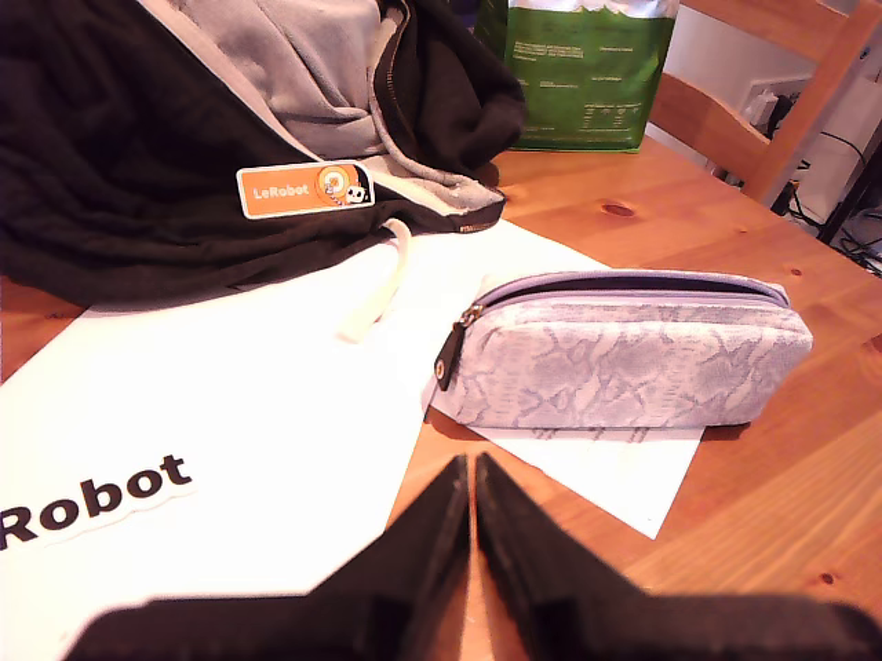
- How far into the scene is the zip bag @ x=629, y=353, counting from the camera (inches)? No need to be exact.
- 12 inches
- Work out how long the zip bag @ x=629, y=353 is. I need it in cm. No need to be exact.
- 19 centimeters
